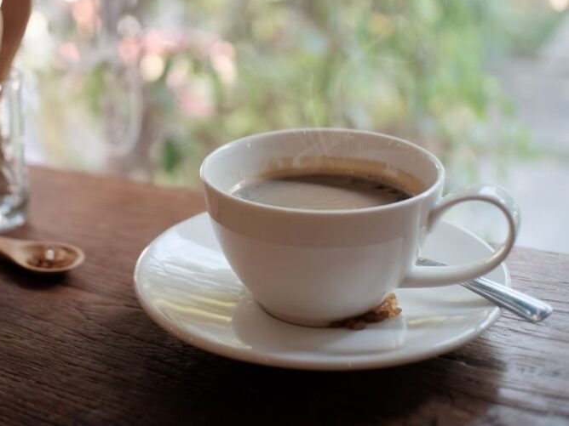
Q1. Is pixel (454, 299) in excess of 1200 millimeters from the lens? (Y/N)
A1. N

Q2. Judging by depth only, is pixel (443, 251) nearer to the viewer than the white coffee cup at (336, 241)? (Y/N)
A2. N

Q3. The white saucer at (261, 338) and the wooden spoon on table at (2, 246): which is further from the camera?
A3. the wooden spoon on table

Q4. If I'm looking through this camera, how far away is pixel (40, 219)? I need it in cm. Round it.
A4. 63 centimeters

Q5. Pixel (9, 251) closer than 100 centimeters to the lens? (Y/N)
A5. Y

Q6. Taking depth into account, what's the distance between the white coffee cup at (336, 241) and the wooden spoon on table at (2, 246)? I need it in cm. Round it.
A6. 20 centimeters

